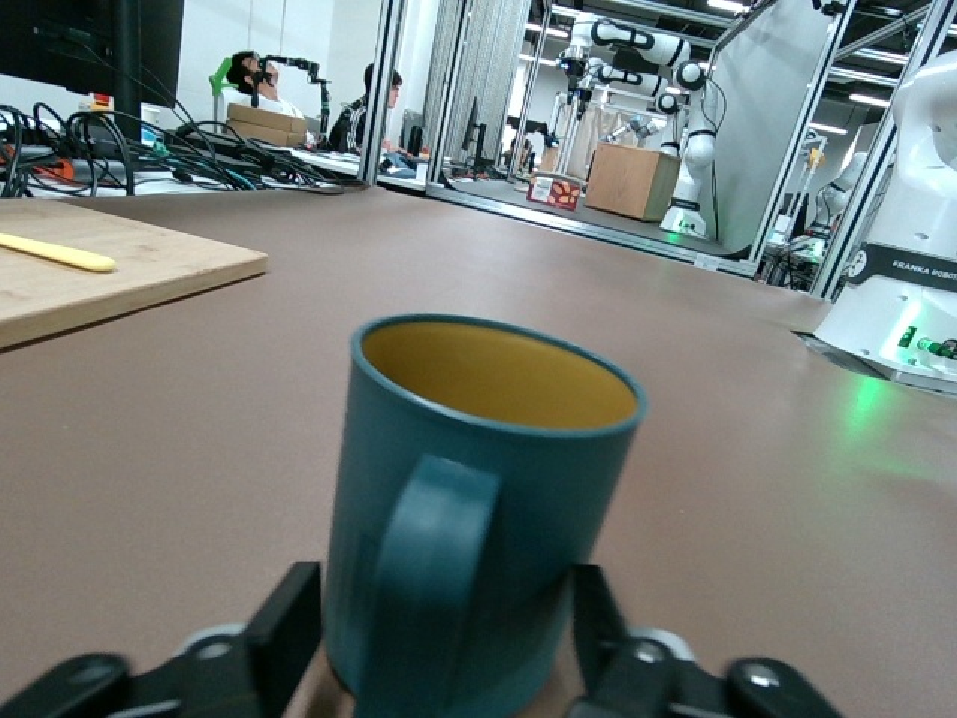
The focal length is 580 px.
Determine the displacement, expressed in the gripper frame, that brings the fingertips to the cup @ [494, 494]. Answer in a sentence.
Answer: That's 1.3 cm right, 4.0 cm up and 4.4 cm back.
